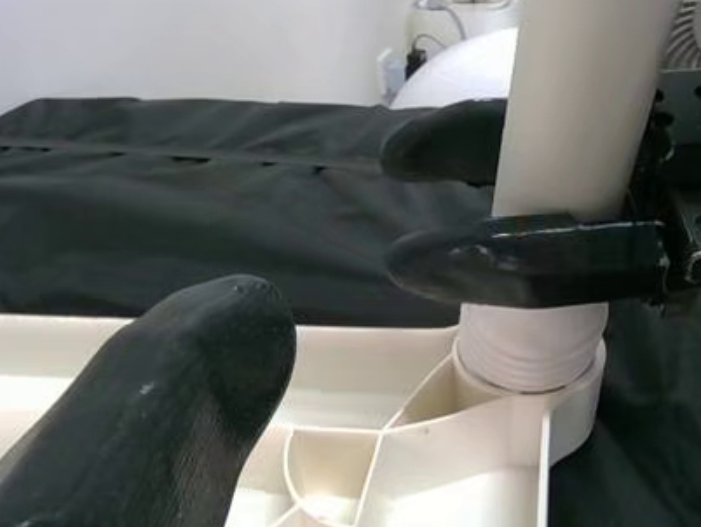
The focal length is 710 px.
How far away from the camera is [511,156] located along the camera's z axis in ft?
0.593

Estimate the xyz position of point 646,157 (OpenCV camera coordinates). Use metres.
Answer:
(0.075, -0.027, 0.173)

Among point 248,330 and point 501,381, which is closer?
point 248,330

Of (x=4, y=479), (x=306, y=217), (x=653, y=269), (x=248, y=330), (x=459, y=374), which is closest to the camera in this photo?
(x=4, y=479)

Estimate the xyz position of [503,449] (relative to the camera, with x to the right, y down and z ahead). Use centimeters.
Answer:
(4.6, 5.7, 21.3)

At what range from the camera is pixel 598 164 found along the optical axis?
0.168 m

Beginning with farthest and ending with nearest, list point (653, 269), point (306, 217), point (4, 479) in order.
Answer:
point (306, 217) > point (653, 269) > point (4, 479)

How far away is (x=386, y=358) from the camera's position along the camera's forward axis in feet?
0.816

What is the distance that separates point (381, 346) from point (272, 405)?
15.4 centimetres

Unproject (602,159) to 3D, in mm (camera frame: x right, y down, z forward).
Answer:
(61, -25, 167)

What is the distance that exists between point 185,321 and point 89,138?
0.536 m

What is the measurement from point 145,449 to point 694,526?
18.3 cm

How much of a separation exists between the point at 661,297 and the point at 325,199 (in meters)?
0.256

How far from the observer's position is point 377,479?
0.212 meters

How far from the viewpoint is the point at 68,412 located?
6.8 centimetres

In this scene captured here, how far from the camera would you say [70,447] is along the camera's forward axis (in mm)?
63

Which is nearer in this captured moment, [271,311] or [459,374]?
[271,311]

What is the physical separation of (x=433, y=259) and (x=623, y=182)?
0.173 ft

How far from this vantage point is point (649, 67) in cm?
15.6

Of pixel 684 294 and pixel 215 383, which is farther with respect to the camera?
pixel 684 294

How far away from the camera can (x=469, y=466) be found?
8.47 inches

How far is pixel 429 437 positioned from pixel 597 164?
9.6cm

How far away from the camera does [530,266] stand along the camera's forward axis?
0.162m
